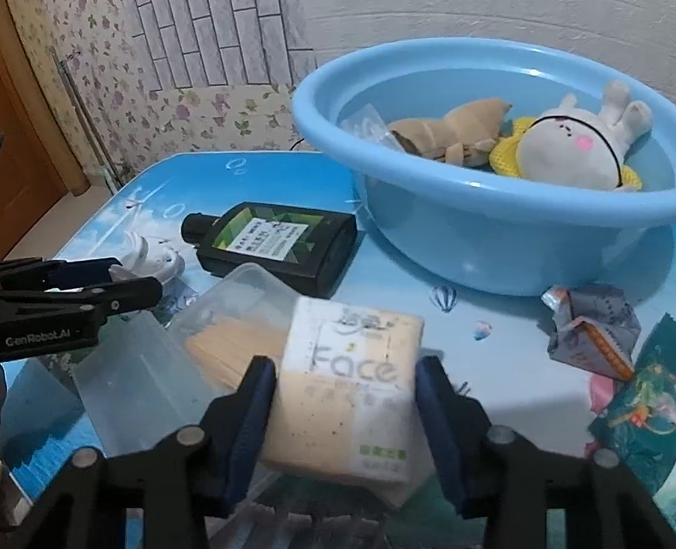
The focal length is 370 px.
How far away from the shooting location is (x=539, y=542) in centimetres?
4.4

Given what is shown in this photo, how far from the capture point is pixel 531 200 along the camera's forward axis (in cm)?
9.9

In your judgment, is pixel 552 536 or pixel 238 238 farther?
pixel 238 238

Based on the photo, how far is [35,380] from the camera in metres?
0.193

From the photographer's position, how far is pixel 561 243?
5.21 inches

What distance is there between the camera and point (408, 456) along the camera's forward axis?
4.03 inches

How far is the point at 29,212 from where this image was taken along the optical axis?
151.7cm

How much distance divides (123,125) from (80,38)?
1.404 ft

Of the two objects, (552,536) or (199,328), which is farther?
(199,328)

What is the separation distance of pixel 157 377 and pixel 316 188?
0.193 m

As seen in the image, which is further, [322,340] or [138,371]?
[138,371]

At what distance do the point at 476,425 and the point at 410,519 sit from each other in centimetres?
7.3

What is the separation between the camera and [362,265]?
8.81 inches

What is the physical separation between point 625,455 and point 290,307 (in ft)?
0.566

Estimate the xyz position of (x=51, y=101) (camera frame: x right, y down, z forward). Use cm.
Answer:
(-147.8, -87.5, 131.5)

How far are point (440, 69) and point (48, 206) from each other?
7.329 ft

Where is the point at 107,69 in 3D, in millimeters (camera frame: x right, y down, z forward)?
(-853, -749, 1015)

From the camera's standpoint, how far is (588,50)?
0.467 meters

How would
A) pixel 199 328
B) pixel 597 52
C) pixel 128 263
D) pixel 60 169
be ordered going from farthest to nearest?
pixel 60 169
pixel 597 52
pixel 128 263
pixel 199 328

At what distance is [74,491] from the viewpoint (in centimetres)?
5.1

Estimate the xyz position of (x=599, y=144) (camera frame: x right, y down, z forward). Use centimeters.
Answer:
(16.7, -8.3, 18.4)

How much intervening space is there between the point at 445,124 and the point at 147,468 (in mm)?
270

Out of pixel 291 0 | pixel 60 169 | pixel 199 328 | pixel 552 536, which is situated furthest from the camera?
pixel 60 169
